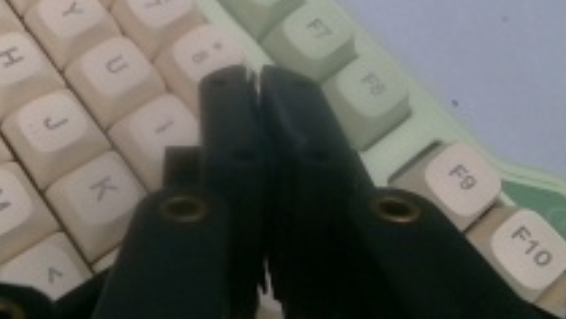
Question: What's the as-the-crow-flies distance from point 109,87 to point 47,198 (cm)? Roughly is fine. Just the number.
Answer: 3

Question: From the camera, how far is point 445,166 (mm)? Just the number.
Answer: 136

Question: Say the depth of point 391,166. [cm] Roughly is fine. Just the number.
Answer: 14

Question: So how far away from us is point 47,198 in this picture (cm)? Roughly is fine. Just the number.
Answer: 12

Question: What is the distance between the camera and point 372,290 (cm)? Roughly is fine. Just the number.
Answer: 7

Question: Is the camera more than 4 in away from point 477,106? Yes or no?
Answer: yes

